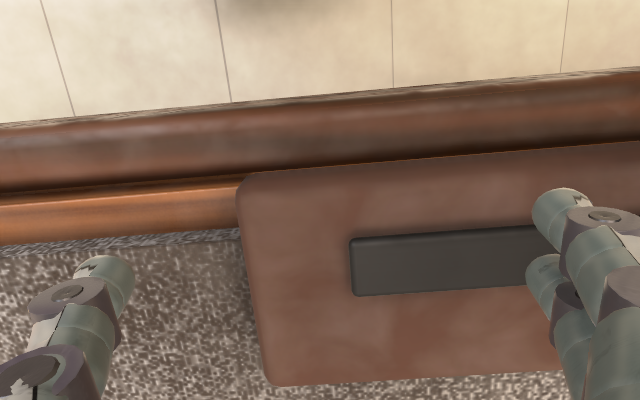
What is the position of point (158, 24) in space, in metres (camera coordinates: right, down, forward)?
(-0.377, -0.409, 0.890)

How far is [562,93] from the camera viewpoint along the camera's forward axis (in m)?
0.263

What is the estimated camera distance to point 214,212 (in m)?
0.272

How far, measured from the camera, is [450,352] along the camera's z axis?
22.8 centimetres

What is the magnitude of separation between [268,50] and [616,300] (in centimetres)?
93.6

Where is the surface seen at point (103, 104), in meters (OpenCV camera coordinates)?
(-0.540, -0.238, 0.952)

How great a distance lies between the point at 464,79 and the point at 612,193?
81.1cm

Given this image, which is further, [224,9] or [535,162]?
[224,9]

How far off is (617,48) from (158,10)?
3.530ft

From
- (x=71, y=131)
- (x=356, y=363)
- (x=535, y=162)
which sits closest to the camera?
(x=535, y=162)

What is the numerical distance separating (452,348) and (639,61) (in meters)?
1.050

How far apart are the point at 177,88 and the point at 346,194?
2.852 ft

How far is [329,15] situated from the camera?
881 mm

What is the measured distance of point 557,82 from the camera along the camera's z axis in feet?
0.877

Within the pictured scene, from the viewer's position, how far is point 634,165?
191 millimetres

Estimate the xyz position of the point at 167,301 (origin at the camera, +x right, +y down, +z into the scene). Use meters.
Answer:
(-0.108, 0.072, 0.271)

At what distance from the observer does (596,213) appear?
9.6 centimetres

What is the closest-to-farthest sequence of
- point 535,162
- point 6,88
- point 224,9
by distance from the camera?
point 535,162 < point 224,9 < point 6,88

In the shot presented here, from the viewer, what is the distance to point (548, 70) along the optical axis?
3.007ft

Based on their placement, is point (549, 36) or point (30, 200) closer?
point (30, 200)

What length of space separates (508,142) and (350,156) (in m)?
0.114

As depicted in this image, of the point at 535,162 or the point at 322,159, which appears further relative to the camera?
the point at 322,159

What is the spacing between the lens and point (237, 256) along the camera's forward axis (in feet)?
0.848
